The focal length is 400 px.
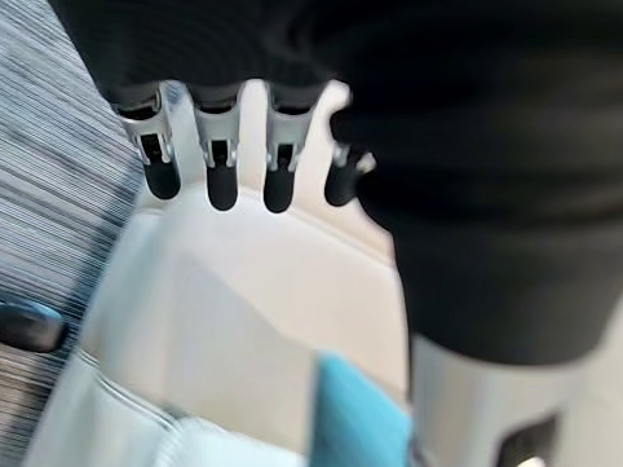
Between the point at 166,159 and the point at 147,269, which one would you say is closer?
the point at 166,159

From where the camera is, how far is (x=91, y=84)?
2.049ft

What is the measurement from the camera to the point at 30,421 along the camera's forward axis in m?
0.53

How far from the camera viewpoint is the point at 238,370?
0.31 meters

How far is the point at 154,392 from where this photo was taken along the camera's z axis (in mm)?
295

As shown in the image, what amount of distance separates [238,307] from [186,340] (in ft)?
0.16

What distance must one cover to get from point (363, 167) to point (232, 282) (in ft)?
0.73

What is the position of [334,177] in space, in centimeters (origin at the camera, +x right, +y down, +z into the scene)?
(0.8, -2.0, 15.4)

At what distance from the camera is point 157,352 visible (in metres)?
0.31

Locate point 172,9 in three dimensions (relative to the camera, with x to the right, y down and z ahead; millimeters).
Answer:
(-23, -36, 68)

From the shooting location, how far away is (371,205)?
6.9 cm

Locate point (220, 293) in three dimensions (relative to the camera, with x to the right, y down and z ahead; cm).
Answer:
(-7.5, 4.9, 32.4)

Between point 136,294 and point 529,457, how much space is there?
1.159 ft

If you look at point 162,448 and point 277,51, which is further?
point 162,448

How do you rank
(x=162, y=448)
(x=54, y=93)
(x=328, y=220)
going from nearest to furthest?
1. (x=162, y=448)
2. (x=328, y=220)
3. (x=54, y=93)

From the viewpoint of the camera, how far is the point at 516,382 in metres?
0.07

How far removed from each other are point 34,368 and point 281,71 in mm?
644

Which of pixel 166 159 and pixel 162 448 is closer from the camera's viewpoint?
pixel 166 159

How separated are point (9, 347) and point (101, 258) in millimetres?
173

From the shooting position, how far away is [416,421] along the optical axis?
81 mm

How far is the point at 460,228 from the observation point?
2.27 inches

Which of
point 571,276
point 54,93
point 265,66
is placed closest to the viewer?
point 571,276
